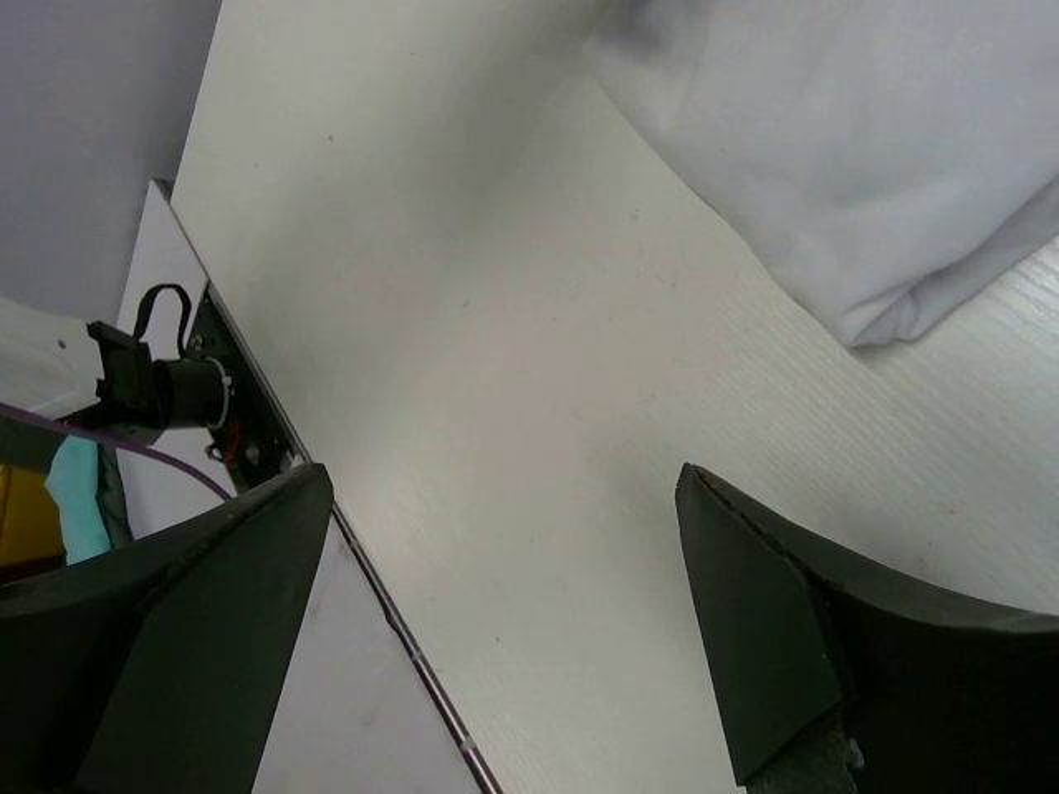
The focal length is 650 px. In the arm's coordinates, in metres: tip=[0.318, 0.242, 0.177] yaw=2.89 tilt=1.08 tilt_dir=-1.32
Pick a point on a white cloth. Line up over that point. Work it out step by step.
White cloth: at (872, 139)
Spot straight below the gripper: (770, 448)
Offset right in the image ≈ 0.042 m
Offset up in the image ≈ 0.115 m
Image right, in the arm's axes = (cos(yaw), sin(yaw)) = (cos(2.89), sin(2.89)) = (-0.969, 0.249)
Image up, in the arm's axes = (-sin(yaw), cos(yaw)) = (-0.249, -0.969)
Move = offset right × image right + offset up × image up = 0.042 × (-0.969, 0.249) + 0.115 × (-0.249, -0.969) = (-0.069, -0.101) m
New position = tip + move = (0.318, 0.242) + (-0.069, -0.101) = (0.249, 0.141) m
Distance to move = √((-0.069)² + (-0.101)²) = 0.122 m
Lined up already (within 0.02 m)? 0.122 ≥ 0.02, so no
